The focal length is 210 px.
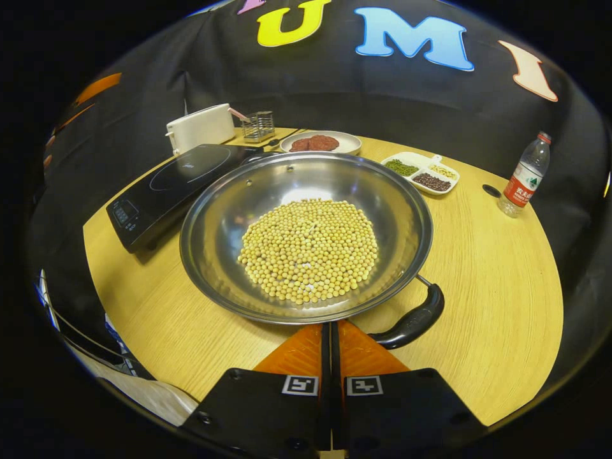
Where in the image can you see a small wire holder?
(257, 125)

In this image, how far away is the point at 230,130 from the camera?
2.015ft

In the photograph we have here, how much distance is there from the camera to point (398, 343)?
0.371ft

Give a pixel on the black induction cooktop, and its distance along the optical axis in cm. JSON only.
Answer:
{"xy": [170, 186], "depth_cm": 31.9}

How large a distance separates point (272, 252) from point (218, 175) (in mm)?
205

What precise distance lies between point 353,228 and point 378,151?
1.249ft

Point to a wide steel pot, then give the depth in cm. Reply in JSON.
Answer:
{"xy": [307, 237], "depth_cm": 24.6}

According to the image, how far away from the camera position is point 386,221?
9.07 inches

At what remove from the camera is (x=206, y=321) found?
0.621ft

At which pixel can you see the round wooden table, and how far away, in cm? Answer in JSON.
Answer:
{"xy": [495, 306], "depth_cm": 15.4}

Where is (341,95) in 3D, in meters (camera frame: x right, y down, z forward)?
(0.098, -0.498, 0.531)

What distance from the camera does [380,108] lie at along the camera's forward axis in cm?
50.1

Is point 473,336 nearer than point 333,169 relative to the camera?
Yes

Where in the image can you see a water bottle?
[523,176]

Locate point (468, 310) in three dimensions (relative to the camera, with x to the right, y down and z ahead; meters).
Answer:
(0.185, 0.107, 0.164)

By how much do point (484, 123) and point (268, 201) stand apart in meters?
0.63

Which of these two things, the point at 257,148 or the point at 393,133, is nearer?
the point at 257,148

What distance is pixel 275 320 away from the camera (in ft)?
0.40

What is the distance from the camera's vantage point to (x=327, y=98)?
560 mm

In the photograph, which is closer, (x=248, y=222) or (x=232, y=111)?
(x=248, y=222)

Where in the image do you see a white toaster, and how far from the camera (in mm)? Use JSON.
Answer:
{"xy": [200, 127], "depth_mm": 504}

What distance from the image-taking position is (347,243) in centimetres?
23.4

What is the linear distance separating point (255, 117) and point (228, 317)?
0.62 metres
